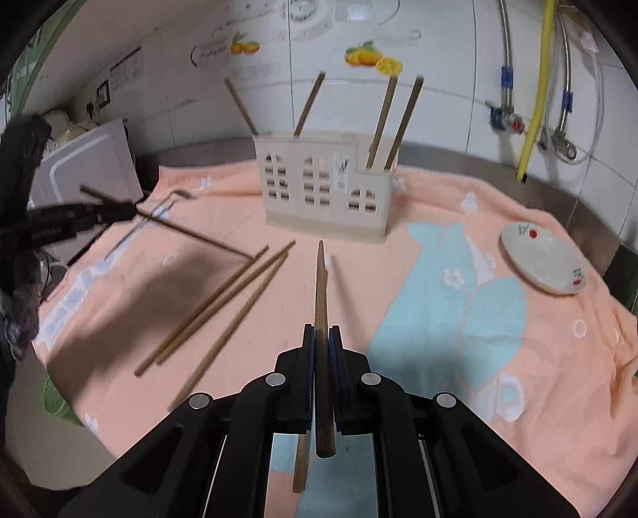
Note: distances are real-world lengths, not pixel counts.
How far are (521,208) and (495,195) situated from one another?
0.204 ft

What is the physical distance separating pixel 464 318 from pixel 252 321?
231 mm

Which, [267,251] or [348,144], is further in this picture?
[267,251]

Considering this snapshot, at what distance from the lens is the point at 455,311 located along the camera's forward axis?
243 mm

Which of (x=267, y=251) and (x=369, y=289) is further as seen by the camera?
(x=267, y=251)

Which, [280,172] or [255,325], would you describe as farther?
[280,172]

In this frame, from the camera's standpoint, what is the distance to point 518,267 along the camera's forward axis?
272mm

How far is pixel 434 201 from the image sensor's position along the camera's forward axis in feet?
1.330

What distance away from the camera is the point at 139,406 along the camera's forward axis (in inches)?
6.38

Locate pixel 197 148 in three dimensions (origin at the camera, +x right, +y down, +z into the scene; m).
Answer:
(-0.274, -0.278, 0.457)

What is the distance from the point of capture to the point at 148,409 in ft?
0.531

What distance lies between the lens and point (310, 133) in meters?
0.324

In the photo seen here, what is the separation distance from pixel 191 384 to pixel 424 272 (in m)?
0.291

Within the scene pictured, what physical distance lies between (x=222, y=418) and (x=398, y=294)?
0.239 meters

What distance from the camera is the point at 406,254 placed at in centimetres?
32.2

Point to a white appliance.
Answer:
[88,167]

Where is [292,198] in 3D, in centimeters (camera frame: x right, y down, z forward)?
(-3.7, -10.2, 33.6)

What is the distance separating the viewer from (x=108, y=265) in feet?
1.048
